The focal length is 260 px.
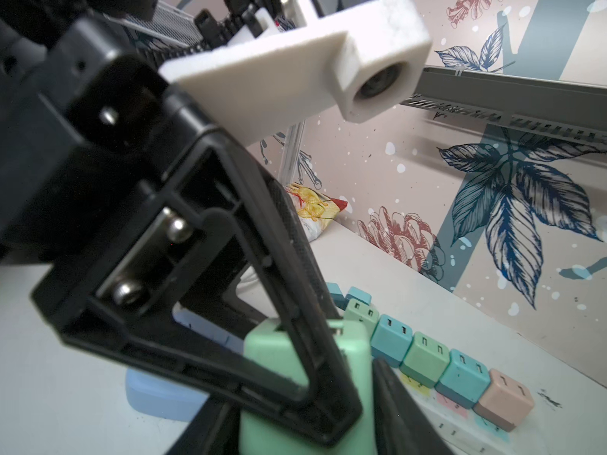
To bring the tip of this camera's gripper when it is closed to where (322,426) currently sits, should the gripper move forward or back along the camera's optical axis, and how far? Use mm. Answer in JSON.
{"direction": "back", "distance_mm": 26}

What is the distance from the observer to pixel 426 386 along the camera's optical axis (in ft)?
0.98

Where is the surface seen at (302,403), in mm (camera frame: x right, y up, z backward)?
(0, -43, -68)

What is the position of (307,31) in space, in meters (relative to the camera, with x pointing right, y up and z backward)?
(0.002, 0.057, -0.078)

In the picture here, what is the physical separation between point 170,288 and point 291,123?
8.1 cm

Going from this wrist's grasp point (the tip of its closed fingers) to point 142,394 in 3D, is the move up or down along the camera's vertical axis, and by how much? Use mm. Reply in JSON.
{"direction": "down", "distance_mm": 89}

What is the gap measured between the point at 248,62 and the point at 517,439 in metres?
0.41

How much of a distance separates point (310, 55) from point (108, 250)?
3.12 inches

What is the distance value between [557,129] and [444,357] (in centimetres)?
35.1

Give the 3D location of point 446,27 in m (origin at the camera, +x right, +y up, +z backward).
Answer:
(0.332, 0.435, -0.576)

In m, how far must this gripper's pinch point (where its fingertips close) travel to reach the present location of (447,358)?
0.27

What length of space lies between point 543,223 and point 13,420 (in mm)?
785

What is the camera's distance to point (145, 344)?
67mm

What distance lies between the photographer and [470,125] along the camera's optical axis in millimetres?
567

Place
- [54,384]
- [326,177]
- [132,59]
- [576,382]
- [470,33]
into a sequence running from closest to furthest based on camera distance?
[132,59] < [54,384] < [576,382] < [470,33] < [326,177]

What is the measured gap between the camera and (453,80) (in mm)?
434

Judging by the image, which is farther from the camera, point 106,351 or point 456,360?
point 456,360

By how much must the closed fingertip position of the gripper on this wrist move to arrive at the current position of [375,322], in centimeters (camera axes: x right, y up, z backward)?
(8.7, -5.9, -21.7)

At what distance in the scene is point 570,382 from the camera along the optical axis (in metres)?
0.42

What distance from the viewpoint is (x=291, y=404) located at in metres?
0.07

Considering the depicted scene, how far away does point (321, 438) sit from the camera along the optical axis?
0.07 m

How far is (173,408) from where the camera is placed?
0.775ft

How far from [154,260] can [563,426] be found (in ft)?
1.75

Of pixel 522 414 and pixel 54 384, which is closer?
pixel 54 384

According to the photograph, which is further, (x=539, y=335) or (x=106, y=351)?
(x=539, y=335)

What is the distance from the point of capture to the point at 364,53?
78mm

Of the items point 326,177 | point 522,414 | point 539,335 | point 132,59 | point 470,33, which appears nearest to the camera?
point 132,59
